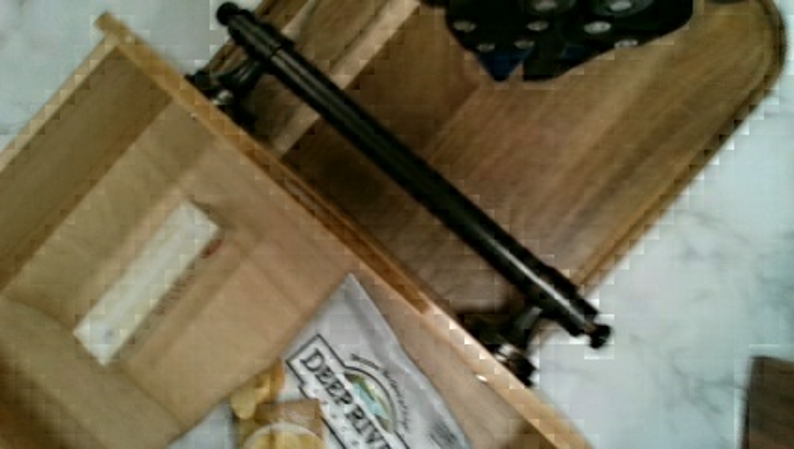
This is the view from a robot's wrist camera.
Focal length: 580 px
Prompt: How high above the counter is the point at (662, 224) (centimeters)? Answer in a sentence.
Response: Relative to the counter, the height of the point at (662, 224) is 0.0cm.

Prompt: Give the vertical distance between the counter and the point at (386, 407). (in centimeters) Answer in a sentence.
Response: The point at (386, 407) is 5.4cm above the counter.

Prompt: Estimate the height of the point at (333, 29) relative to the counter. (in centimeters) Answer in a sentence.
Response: The point at (333, 29) is 2.0cm above the counter.

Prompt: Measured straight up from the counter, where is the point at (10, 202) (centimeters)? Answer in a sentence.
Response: The point at (10, 202) is 8.6cm above the counter.

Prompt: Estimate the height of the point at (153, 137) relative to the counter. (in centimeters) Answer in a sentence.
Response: Measured up from the counter, the point at (153, 137) is at 2.8cm.

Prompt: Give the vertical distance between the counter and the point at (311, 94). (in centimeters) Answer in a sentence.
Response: Relative to the counter, the height of the point at (311, 94) is 8.5cm.

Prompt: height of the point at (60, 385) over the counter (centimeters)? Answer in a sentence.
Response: Relative to the counter, the height of the point at (60, 385) is 2.6cm.

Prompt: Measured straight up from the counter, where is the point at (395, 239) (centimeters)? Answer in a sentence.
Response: Measured up from the counter, the point at (395, 239) is at 1.9cm.

